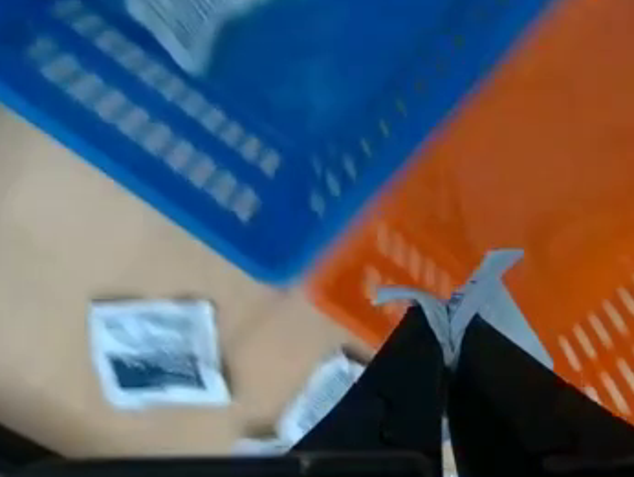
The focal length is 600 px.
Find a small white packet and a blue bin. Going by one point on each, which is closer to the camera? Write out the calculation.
Small white packet: at (154, 338), depth ≈ 22.4 cm
Blue bin: at (257, 145), depth ≈ 18.1 cm
Comparison: 18.1 < 22.4
Closer: blue bin
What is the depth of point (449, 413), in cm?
8.9
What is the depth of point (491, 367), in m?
0.079
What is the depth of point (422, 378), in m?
0.076
